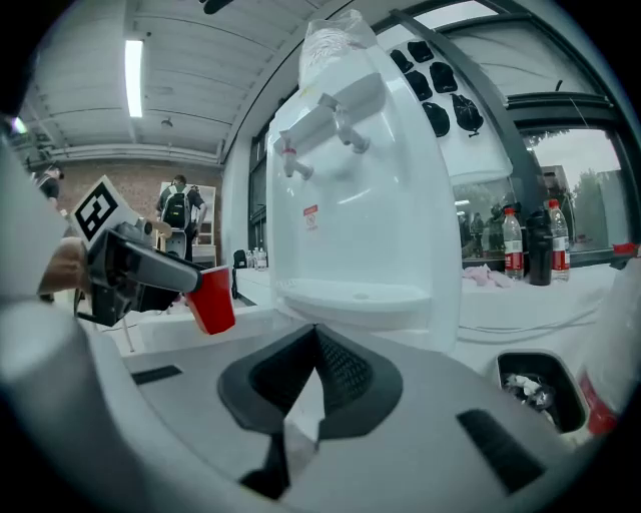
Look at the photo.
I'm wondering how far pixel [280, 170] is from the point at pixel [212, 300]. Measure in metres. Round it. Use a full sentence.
The point at pixel [212, 300] and pixel [280, 170] are 0.27 meters apart.
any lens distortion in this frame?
Yes, it's a strong fisheye view with curved lines and dark corners.
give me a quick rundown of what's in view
A white water dispenser with two taps stands in the middle of a bright room with big windows on the right. On the left another gripper with a black and white marker holds a red cup, and people stand in the background. Bottles sit on the windowsill, and there's a small dark bin with some trash in it at lower right.
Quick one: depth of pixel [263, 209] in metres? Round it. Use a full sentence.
Measured from the camera, pixel [263, 209] is 1.78 meters away.
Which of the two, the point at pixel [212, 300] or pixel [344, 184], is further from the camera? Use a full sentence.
Of the point at pixel [212, 300] and pixel [344, 184], the one farther from the camera is pixel [344, 184].
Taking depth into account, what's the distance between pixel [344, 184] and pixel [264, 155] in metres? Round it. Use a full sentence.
Pixel [344, 184] and pixel [264, 155] sit about 2.12 meters from each other.
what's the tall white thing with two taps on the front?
It's a water dispenser.
